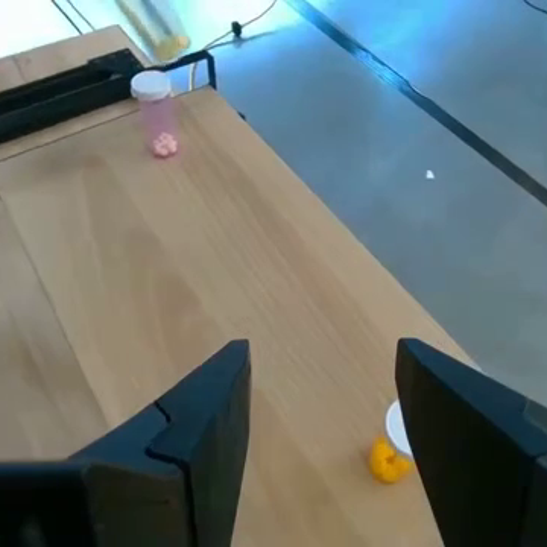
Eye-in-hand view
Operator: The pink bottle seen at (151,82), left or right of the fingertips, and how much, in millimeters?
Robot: 103 mm to the left
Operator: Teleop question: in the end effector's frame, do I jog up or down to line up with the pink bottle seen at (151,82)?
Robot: up
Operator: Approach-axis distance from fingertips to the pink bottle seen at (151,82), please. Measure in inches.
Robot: approximately 10.5 in
